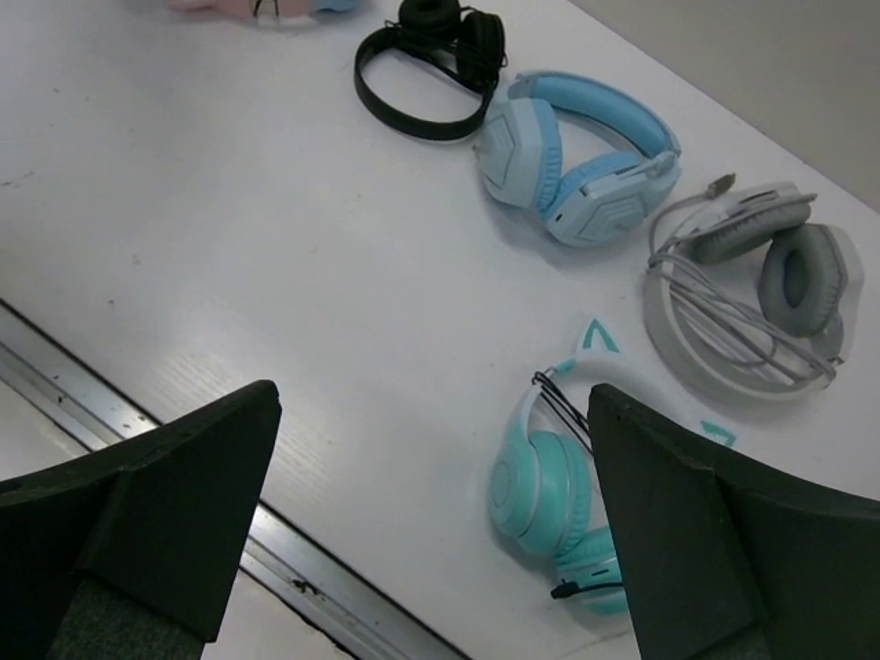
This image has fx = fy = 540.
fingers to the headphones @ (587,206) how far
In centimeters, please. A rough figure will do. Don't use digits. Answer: thirty-six centimetres
